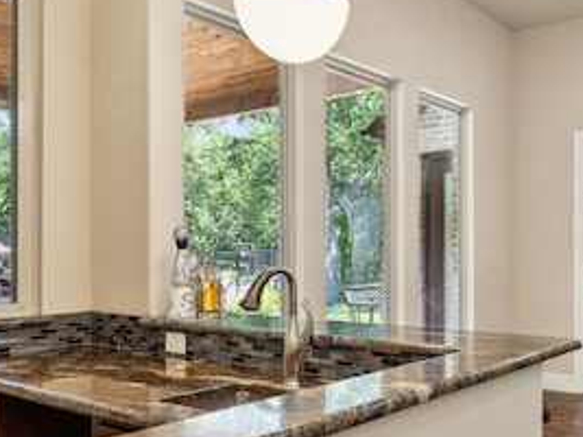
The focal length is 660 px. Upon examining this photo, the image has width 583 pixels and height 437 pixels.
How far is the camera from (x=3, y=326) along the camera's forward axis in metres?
2.90

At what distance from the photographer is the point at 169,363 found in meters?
2.57

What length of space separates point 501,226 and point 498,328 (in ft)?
3.09

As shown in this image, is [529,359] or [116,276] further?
[116,276]

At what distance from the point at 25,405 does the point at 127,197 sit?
0.89m

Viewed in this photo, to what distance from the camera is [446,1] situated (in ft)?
17.2

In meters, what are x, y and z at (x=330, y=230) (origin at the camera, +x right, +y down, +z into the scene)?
(0.27, 0.08, 4.20)

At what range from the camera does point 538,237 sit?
5873mm

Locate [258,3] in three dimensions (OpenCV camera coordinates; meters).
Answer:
(-0.09, -0.70, 2.29)

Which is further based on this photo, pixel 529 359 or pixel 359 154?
pixel 359 154

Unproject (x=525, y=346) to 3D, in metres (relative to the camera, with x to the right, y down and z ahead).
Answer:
(0.68, 0.37, 1.81)

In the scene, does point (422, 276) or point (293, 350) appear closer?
point (293, 350)

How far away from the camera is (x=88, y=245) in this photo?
3135mm

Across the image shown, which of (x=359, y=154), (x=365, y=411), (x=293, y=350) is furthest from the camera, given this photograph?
(x=359, y=154)

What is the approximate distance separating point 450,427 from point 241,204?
243cm

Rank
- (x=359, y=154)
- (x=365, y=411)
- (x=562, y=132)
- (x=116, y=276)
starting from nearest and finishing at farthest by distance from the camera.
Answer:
(x=365, y=411) → (x=116, y=276) → (x=359, y=154) → (x=562, y=132)

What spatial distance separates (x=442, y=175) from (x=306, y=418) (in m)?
4.54

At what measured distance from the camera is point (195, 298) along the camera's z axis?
281cm

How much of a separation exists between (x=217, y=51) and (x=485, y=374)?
2.67 metres

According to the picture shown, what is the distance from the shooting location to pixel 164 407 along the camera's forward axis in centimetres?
187

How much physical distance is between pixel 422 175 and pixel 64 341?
304cm

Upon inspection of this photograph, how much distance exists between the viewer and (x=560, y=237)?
5.72m

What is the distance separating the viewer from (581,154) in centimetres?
563
